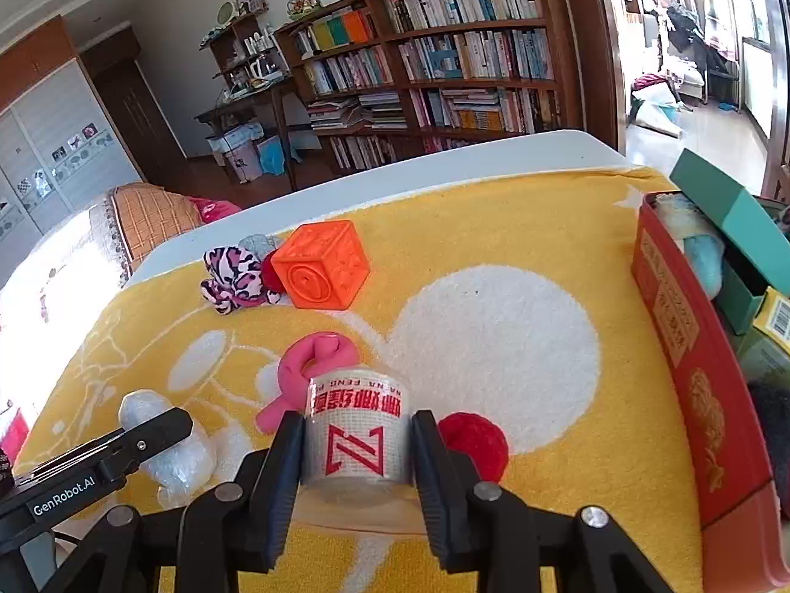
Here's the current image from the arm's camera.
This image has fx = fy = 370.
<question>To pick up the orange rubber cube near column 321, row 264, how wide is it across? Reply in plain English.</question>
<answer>The orange rubber cube near column 321, row 264 is roughly 71 mm across.</answer>
